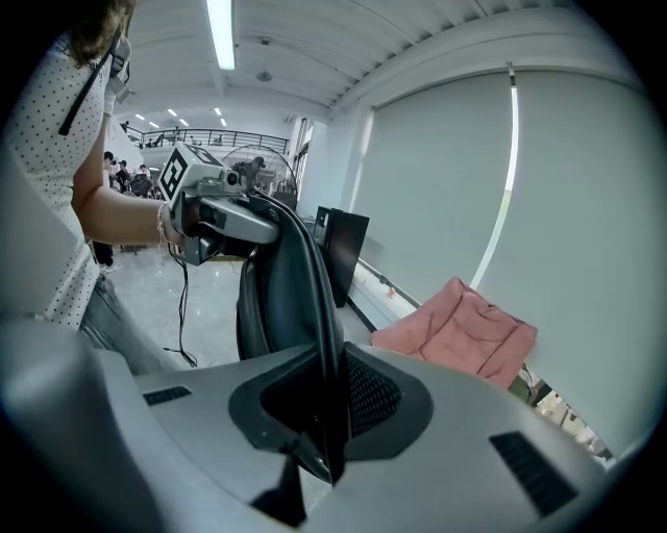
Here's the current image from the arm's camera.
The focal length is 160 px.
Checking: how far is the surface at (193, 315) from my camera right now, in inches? 44.2 in
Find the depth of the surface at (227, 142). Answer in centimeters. 512.3 cm
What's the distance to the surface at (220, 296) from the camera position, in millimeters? 1456 mm
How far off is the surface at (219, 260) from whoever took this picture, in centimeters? 209.1 cm
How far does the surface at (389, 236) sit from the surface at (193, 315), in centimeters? 205.5 cm
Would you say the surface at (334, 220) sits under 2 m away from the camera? yes
